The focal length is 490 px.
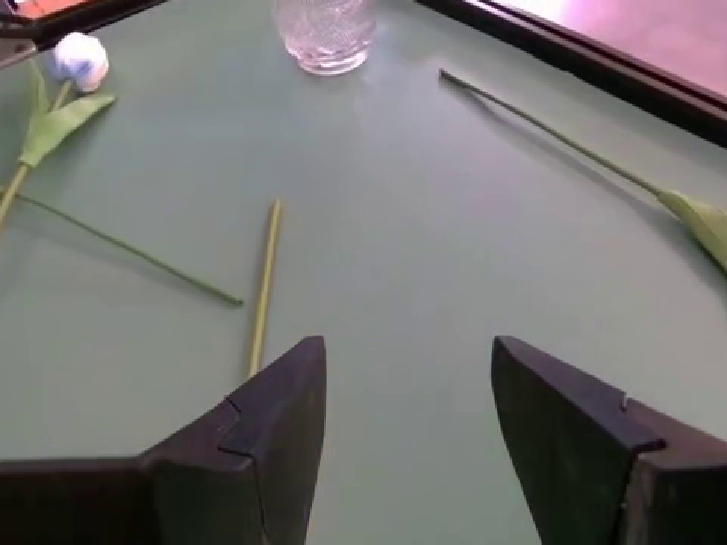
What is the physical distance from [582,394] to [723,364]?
0.551 ft

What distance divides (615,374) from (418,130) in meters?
0.184

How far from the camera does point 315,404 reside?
8.8 centimetres

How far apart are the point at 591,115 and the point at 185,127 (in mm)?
263

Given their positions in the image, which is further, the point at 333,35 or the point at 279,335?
the point at 333,35

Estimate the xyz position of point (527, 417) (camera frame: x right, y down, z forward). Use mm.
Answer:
(29, 26, 87)

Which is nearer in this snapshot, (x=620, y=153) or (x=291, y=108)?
(x=620, y=153)

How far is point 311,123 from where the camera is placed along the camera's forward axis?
0.324m

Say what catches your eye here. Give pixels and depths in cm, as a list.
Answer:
- bare stem (264,288): 24.5 cm

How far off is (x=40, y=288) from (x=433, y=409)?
0.214 meters

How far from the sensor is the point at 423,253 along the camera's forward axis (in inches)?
9.82

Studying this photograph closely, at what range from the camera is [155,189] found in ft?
0.980

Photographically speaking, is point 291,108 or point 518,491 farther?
point 291,108

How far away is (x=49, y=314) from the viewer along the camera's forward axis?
0.818ft

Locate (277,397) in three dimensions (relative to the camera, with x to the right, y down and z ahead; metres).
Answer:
(-0.013, 0.019, 0.074)

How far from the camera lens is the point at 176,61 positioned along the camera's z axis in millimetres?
387

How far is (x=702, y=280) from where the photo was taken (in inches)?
8.75

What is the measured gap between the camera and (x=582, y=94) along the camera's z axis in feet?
1.027
